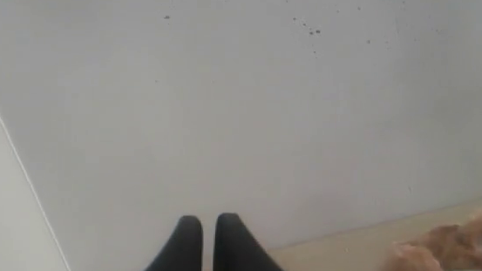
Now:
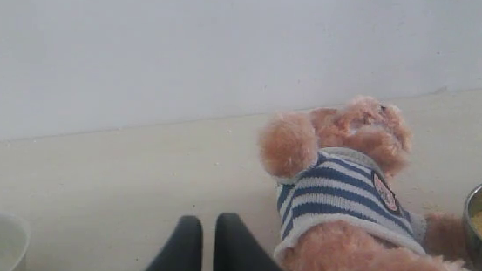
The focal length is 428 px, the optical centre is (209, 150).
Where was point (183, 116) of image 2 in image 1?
[295, 238]
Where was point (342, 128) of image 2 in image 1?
[469, 247]
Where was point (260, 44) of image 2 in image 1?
[358, 160]
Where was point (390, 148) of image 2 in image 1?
out of view
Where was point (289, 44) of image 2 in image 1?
[389, 154]
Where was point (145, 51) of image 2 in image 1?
[249, 185]
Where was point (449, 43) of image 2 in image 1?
out of view
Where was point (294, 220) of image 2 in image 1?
out of view
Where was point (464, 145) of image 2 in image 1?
out of view
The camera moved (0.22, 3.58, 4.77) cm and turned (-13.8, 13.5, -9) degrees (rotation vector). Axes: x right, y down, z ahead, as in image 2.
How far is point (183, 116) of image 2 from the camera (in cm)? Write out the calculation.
In image 1: (295, 238)
Lens distortion: small
Without the rotation = (295, 238) rotated by (13.8, -13.5, 9) degrees = (186, 137)
Shift in y = 137 - 116 = 21 px
Pixels from centre = 137 - 150 = -13 px
Depth = (focal length · move down - pixels from centre · move ahead) / shift = (428 · 3.58 - (-13) · 4.77) / 21 = (1532.24 - (-62.01)) / 21 = 1594.25 / 21 = 75.9 cm
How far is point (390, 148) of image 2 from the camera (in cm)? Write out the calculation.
In image 1: out of view, so can't triangulate
Estimated depth ≈ 39.0 cm
